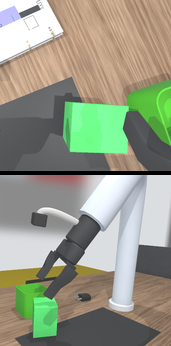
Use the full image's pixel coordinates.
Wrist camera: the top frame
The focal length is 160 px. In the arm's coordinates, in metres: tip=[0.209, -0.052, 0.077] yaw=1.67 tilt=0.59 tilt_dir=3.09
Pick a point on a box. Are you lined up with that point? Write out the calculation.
Box: pixel (95, 128)
Going straight down, the gripper lands at: (53, 110)
Error right in the picture ≈ 0.043 m
Error up in the picture ≈ -0.015 m
Picture right, in the arm's axes = (cos(yaw), sin(yaw)) = (cos(1.67), sin(1.67)) = (-0.099, 0.995)
Picture up, in the arm's axes = (-sin(yaw), cos(yaw)) = (-0.995, -0.099)
Move = error right × picture right + error up × picture up = 0.043 × (-0.099, 0.995) + (-0.015) × (-0.995, -0.099) = (0.011, 0.044) m
Goal = tip + move = (0.209, -0.052) + (0.011, 0.044) = (0.220, -0.008) m
Length of the move = √(0.011² + 0.044²) = 0.045 m
Lined up (within 0.02 m)? 0.045 ≥ 0.02, so no
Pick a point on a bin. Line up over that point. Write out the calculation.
Bin: pixel (152, 111)
Going straight down, the gripper lands at: (53, 110)
Error right in the picture ≈ 0.122 m
Error up in the picture ≈ 0.001 m
Picture right, in the arm's axes = (cos(yaw), sin(yaw)) = (cos(1.67), sin(1.67)) = (-0.099, 0.995)
Picture up, in the arm's axes = (-sin(yaw), cos(yaw)) = (-0.995, -0.099)
Move = error right × picture right + error up × picture up = 0.122 × (-0.099, 0.995) + 0.001 × (-0.995, -0.099) = (-0.013, 0.121) m
Goal = tip + move = (0.209, -0.052) + (-0.013, 0.121) = (0.196, 0.069) m
Length of the move = √((-0.013)² + 0.121²) = 0.122 m
Lined up already (within 0.02 m)? 0.122 ≥ 0.02, so no
